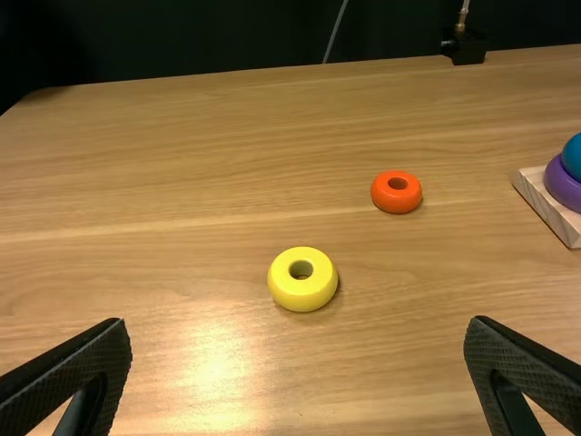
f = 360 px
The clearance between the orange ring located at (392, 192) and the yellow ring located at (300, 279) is 3 inches.
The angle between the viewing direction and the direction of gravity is 47°.
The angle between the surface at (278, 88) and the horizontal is 0°.
